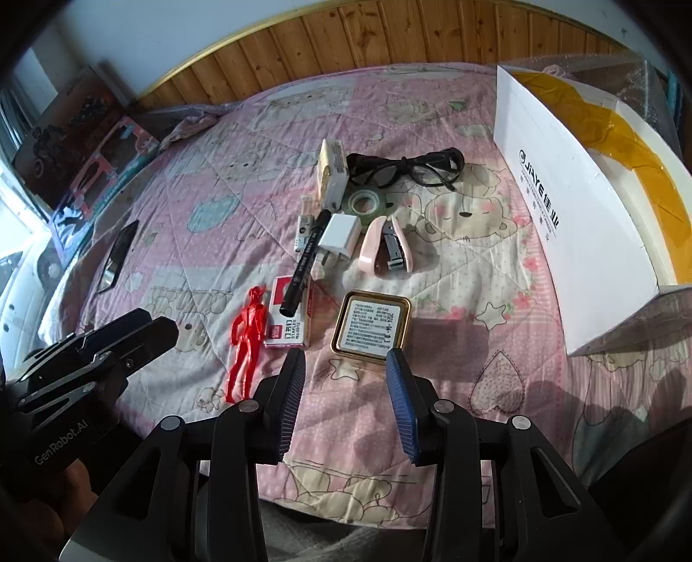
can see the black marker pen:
Yep
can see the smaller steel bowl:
Nope
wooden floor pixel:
Not in frame
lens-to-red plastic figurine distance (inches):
9.1
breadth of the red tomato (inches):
Red tomato not found
